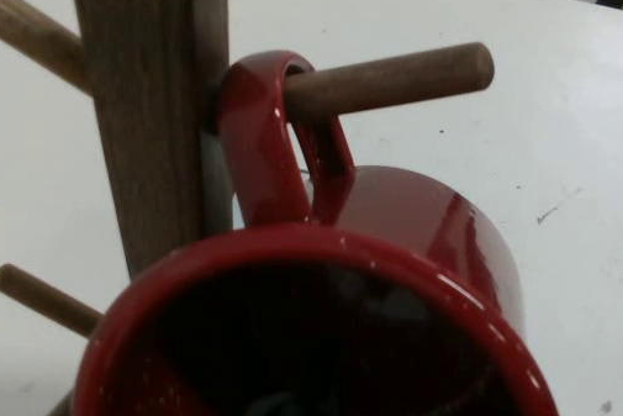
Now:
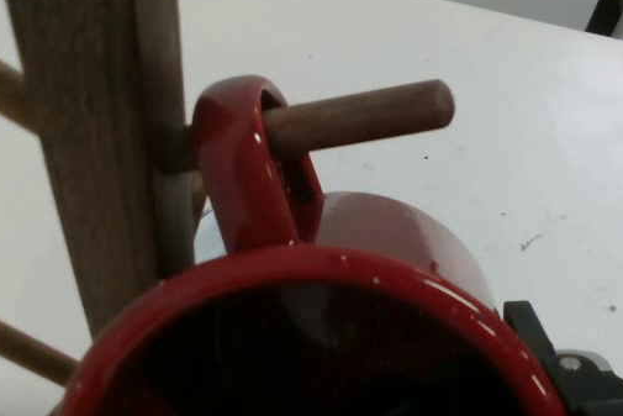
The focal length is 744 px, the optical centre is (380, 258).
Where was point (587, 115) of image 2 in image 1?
[602, 88]
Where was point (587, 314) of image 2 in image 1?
[602, 285]
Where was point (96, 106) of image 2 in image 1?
[150, 65]
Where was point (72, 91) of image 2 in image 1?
[127, 51]
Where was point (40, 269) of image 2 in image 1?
[64, 242]
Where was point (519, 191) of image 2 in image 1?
[535, 165]
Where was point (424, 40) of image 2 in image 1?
[439, 14]
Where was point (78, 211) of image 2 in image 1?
[127, 170]
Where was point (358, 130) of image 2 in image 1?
[400, 87]
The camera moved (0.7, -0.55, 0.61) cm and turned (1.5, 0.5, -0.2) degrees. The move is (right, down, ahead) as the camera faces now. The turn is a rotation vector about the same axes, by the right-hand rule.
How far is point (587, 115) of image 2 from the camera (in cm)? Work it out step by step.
Same point in image 1: (602, 88)
Lens distortion: small
With the camera's turn undone = (602, 88) rotated by (-1.5, -0.5, 0.2) degrees = (594, 110)
Shift in x = 594 - 587 = 7 px, too small to triangulate
Estimated depth ≈ 60.6 cm
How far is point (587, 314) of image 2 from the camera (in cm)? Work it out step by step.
Same point in image 1: (602, 285)
Lens distortion: small
With the camera's turn undone = (602, 285) rotated by (-1.5, -0.5, 0.2) degrees = (595, 305)
Shift in y = 305 - 314 = -9 px, too small to triangulate
Estimated depth ≈ 48.9 cm
